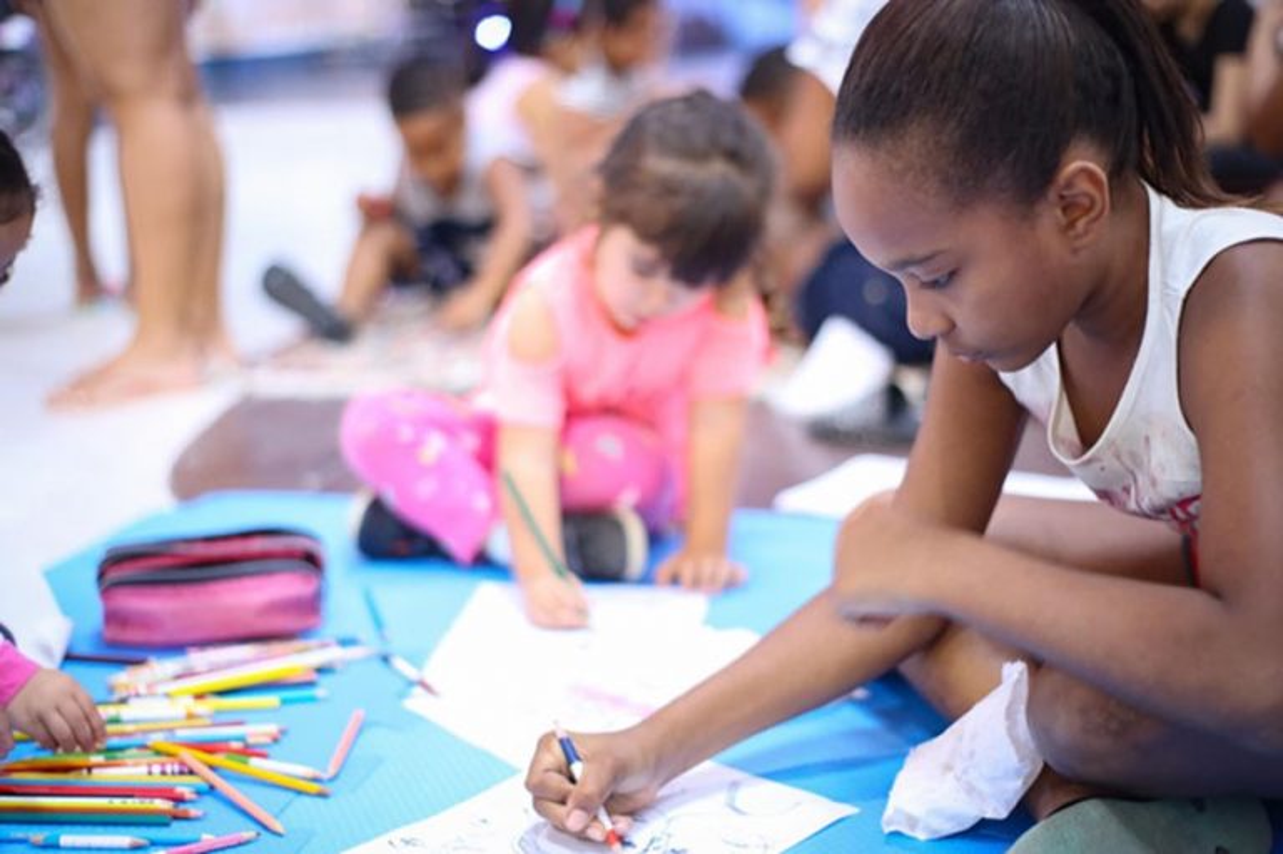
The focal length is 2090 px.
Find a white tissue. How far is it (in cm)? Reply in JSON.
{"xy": [969, 766], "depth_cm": 160.1}
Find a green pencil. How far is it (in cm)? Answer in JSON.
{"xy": [535, 528], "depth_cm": 201.2}
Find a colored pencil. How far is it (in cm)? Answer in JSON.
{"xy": [244, 769], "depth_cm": 166.7}
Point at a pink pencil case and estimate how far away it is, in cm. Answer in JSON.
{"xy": [211, 587], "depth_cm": 190.0}
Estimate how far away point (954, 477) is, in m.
1.663
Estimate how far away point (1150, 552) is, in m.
1.725
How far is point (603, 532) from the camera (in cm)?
208.8
